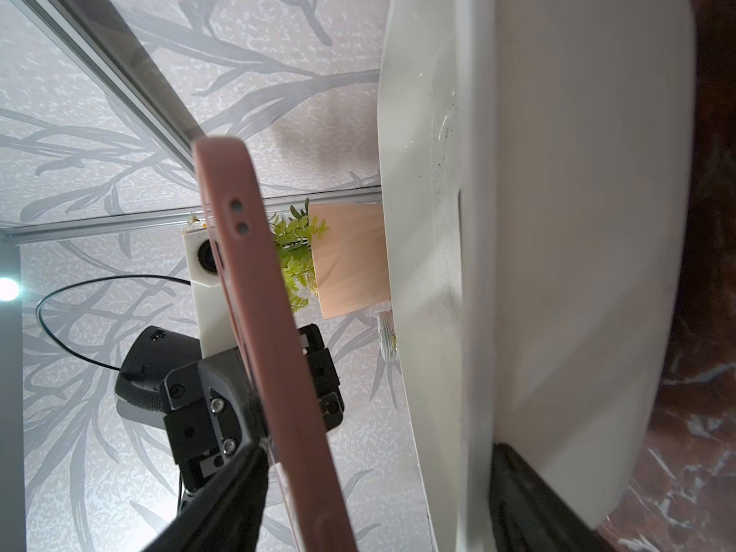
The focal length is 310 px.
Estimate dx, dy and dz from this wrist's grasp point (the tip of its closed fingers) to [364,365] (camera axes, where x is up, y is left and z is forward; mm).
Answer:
(-169, 12, 726)

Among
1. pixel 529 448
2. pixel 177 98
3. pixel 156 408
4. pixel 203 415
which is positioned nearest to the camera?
pixel 529 448

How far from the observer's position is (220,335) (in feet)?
0.679

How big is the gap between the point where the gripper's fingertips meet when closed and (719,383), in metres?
0.143

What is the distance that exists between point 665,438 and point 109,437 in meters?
1.067

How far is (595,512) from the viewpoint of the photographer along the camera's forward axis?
0.113 metres

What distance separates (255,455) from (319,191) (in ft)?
2.568

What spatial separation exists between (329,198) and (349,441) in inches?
23.48

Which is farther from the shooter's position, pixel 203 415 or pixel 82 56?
pixel 82 56

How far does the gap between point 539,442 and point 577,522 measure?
3.1 centimetres

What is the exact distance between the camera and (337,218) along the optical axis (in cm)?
50.2

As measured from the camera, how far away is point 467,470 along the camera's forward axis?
0.281 ft

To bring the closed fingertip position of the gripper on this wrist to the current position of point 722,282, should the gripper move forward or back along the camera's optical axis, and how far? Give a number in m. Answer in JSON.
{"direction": "forward", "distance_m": 0.023}

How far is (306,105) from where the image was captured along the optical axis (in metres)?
0.514

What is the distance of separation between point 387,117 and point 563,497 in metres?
0.317

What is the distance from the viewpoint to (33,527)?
2.509 feet

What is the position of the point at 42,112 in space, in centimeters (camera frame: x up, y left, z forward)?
(21.9, 46.5, 45.4)

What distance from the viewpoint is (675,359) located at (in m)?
0.139

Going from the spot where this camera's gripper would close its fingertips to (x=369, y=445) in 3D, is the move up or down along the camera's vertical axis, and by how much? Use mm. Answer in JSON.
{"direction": "down", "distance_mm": 356}

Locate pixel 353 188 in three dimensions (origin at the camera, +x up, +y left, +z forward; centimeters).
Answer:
(21.9, 3.8, 83.7)

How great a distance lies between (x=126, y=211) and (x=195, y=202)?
6.76 inches

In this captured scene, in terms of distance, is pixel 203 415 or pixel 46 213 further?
pixel 46 213

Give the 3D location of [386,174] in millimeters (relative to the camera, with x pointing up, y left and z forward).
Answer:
(107, -21, 350)

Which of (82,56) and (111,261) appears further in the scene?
(111,261)

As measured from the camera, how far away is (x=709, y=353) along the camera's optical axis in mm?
125

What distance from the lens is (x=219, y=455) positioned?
187 millimetres

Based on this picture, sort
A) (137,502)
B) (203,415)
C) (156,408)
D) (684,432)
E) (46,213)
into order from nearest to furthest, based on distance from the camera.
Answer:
(684,432), (203,415), (156,408), (46,213), (137,502)
